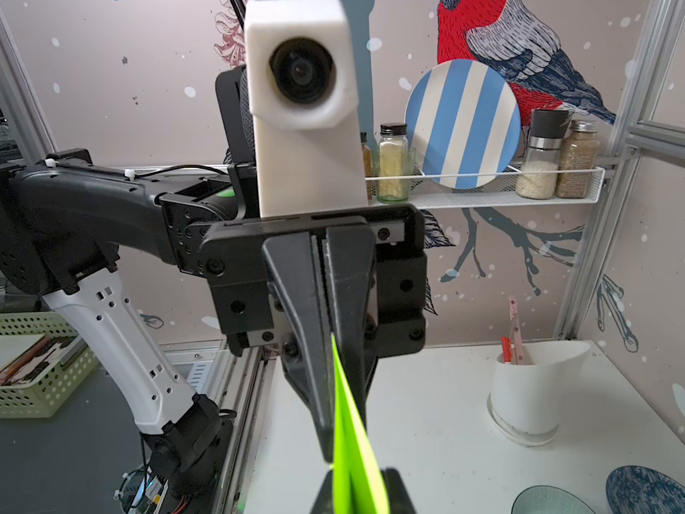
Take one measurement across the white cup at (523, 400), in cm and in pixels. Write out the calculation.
Actual size ~ 16.4 cm
Edge pixels: (509, 438), (548, 341)
Size in the image = sqrt((548 - 509)**2 + (438 - 341)**2) = 105 px
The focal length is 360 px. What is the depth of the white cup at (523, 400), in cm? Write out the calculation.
Distance = focal length * actual size / size in the image = 360 * 16.4 / 105 = 56.2 cm
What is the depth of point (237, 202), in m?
0.240
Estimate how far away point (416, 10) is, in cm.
56.4
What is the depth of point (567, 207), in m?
0.730
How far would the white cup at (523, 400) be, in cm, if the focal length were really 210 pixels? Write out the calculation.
Distance = focal length * actual size / size in the image = 210 * 16.4 / 105 = 32.8 cm
